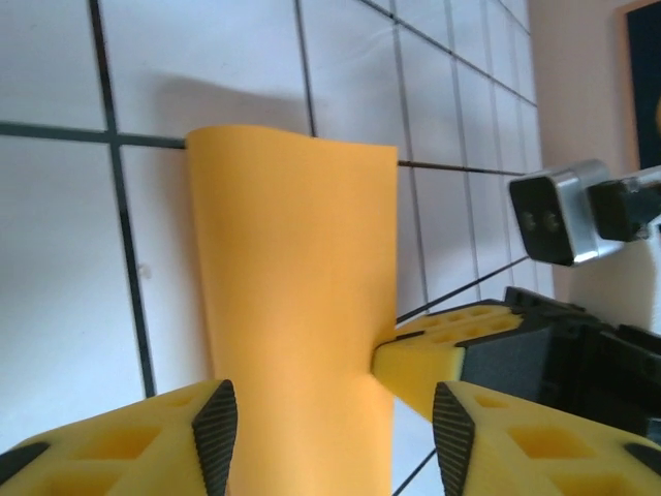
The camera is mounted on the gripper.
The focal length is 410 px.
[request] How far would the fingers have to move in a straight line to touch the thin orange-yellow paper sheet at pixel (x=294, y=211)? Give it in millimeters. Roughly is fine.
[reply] 74 mm
